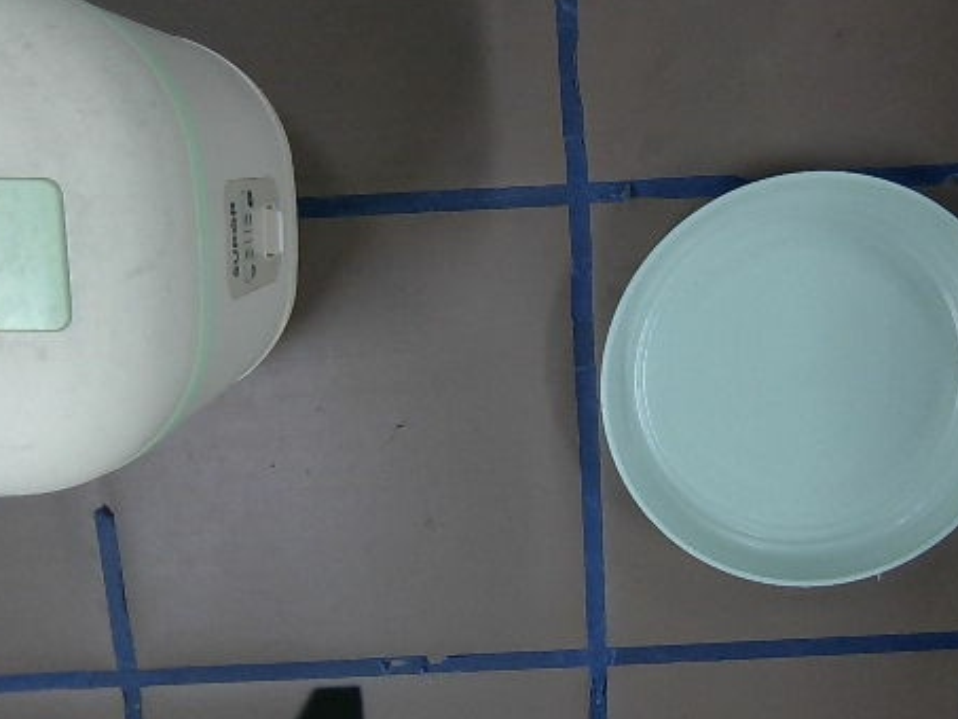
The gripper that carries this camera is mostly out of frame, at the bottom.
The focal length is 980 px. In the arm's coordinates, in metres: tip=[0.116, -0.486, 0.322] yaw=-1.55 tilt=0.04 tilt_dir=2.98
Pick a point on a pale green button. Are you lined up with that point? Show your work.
Pale green button: at (17, 210)
Going straight down, the gripper lands at: (615, 382)
Offset right in the picture: about -0.177 m
Offset up in the picture: about 0.085 m
Picture right, in the arm's axes = (cos(yaw), sin(yaw)) = (cos(-1.55), sin(-1.55)) = (0.021, -1.000)
Picture up, in the arm's axes = (-sin(yaw), cos(yaw)) = (1.000, 0.021)
Move = offset right * picture right + offset up * picture up = -0.177 * (0.021, -1.000) + 0.085 * (1.000, 0.021) = (0.081, 0.179) m
Target = tip + move = (0.116, -0.486) + (0.081, 0.179) = (0.197, -0.307) m
Length of the move = sqrt(0.081^2 + 0.179^2) = 0.196 m
Lined up (within 0.02 m)? 0.196 >= 0.02, so no
